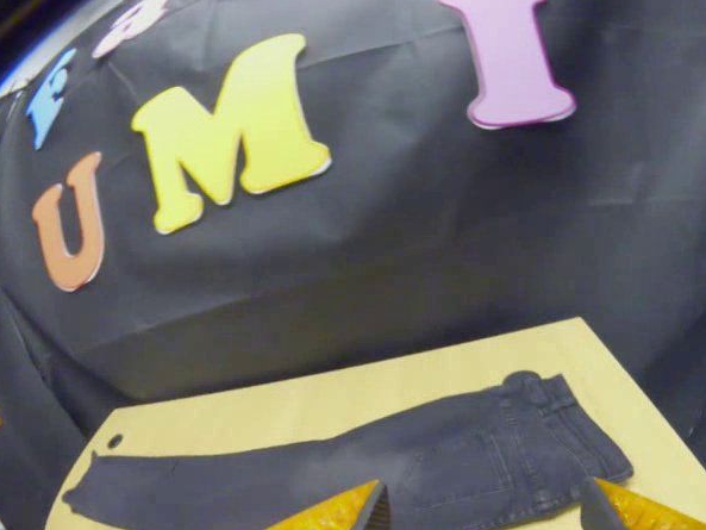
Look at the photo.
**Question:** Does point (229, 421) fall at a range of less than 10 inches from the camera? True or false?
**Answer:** false

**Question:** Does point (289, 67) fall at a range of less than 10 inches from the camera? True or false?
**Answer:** false

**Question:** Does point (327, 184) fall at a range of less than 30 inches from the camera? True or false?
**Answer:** true

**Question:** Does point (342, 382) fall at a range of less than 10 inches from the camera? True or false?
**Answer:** false

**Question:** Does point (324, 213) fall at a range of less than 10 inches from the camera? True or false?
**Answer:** false

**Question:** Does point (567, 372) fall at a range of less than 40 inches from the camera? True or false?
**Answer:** true

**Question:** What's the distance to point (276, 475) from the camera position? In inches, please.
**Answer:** 16.6 inches

